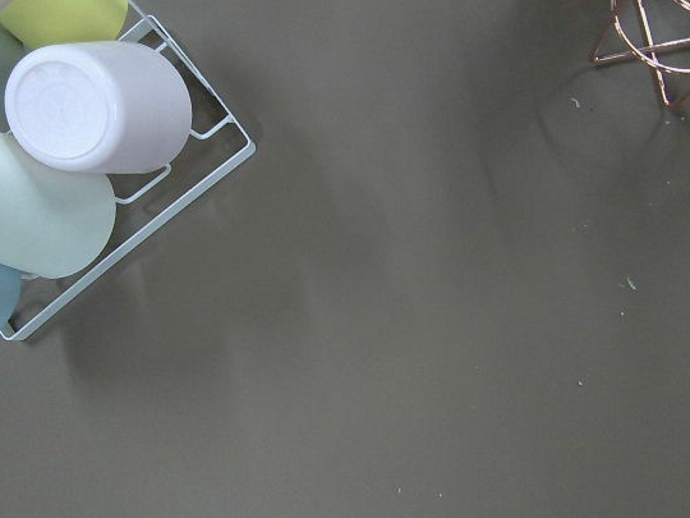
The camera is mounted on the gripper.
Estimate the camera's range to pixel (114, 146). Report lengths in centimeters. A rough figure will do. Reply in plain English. Pixel (114, 146) is at a depth of 28 centimeters.
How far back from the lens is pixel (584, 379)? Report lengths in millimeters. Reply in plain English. The camera is separated from pixel (584, 379) by 376 millimeters.
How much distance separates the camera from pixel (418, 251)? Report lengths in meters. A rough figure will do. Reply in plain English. Looking through the camera, pixel (418, 251) is about 0.40 meters away.
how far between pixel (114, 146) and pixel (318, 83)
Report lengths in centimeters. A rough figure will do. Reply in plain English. In the real scene, pixel (114, 146) and pixel (318, 83) are separated by 19 centimeters, point to point.
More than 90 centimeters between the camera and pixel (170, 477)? No
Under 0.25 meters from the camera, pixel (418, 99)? No
